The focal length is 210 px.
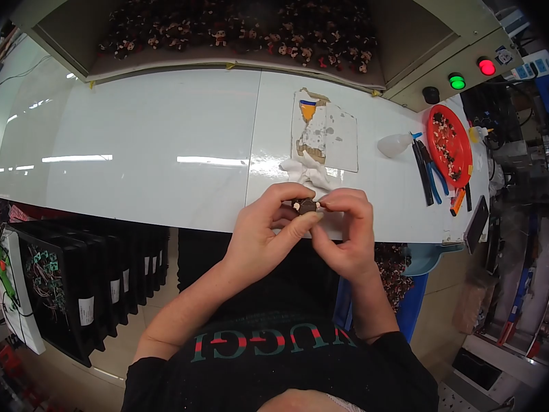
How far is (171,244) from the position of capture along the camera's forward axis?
0.952 meters

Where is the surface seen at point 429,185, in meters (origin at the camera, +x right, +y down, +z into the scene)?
(0.293, -0.041, 0.317)

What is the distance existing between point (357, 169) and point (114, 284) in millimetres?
659

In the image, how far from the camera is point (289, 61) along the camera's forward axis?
0.269 m

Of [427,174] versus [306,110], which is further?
[427,174]

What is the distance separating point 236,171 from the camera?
27.7cm

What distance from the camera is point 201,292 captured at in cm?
23.5

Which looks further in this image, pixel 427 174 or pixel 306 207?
pixel 427 174

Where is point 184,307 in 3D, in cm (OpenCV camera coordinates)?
(-11.7, 13.4, 23.6)

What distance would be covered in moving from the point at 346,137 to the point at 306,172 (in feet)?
0.300

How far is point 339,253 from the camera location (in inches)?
9.14

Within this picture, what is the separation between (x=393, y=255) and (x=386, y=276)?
0.081 metres

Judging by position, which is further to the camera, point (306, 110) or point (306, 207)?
point (306, 110)

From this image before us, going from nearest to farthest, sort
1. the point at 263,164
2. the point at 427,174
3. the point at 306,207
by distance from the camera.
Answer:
1. the point at 306,207
2. the point at 263,164
3. the point at 427,174

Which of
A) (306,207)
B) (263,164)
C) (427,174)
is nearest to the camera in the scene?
(306,207)

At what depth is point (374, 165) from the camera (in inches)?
12.11

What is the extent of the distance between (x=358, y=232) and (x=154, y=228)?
2.538ft

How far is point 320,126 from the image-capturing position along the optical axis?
0.283 meters

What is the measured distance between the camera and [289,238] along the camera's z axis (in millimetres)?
217

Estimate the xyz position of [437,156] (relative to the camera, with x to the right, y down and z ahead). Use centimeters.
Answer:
(31.2, -9.7, 30.7)

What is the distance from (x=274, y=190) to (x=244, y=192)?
8.3cm

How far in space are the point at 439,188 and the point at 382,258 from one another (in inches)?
16.95

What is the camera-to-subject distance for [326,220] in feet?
0.971
